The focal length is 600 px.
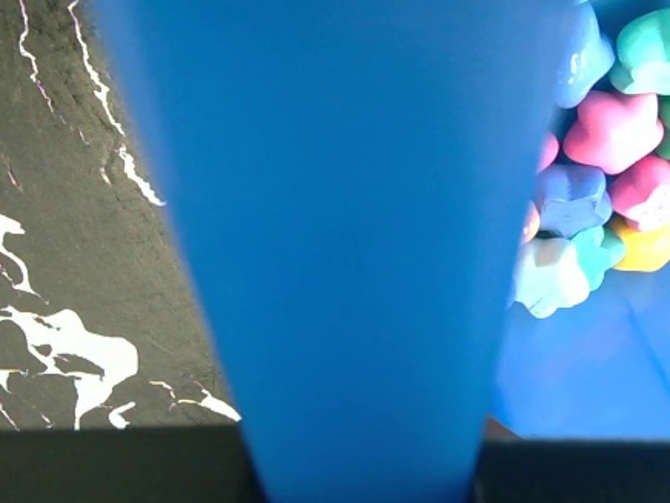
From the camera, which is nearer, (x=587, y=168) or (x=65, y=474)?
(x=65, y=474)

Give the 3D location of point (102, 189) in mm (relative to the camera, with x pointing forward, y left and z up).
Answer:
(158, 59, 16)

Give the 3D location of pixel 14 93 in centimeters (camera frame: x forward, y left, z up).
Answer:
(14.3, 7.3, 3.6)

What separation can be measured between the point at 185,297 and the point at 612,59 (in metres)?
0.13

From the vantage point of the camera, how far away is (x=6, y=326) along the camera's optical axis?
175 mm

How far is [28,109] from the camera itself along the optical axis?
146 millimetres

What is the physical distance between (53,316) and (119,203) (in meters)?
0.04

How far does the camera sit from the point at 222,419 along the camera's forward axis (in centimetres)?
20.5

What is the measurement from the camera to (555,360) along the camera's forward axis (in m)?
0.15

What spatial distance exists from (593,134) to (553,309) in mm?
50

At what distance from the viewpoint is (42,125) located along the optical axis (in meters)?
0.15

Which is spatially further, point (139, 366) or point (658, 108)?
point (139, 366)

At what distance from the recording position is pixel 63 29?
5.41 inches

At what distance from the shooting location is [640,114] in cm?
13.3

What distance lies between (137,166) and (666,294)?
14.7cm

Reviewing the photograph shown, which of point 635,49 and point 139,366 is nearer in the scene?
point 635,49

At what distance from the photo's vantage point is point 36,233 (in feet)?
0.53

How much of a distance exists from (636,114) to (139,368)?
0.515 ft

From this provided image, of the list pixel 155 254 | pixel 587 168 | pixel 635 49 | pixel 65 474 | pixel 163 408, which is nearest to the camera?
pixel 65 474

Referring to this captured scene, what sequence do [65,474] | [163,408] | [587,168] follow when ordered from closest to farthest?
[65,474] < [587,168] < [163,408]

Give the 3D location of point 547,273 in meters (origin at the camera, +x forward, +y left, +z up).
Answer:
(0.150, -0.055, -0.006)

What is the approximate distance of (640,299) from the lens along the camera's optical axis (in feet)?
0.53
